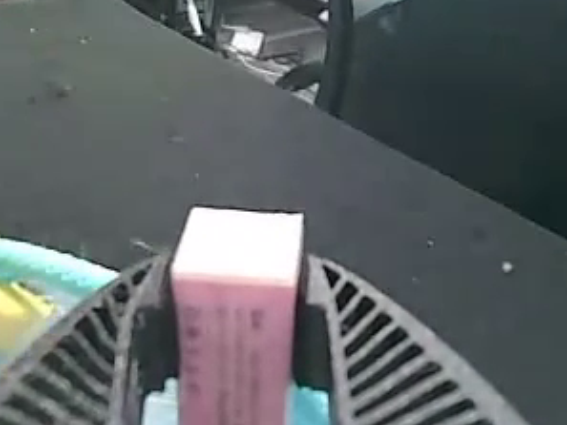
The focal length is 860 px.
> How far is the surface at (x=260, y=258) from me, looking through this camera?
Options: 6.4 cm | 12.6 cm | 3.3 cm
12.6 cm
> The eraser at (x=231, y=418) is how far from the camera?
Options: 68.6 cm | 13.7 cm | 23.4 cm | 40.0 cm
13.7 cm
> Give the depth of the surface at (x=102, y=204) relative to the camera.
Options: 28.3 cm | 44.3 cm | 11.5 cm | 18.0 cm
44.3 cm
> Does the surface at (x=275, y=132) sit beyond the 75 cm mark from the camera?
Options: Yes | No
No
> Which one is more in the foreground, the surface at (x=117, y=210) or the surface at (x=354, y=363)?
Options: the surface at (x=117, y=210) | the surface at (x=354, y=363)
the surface at (x=354, y=363)
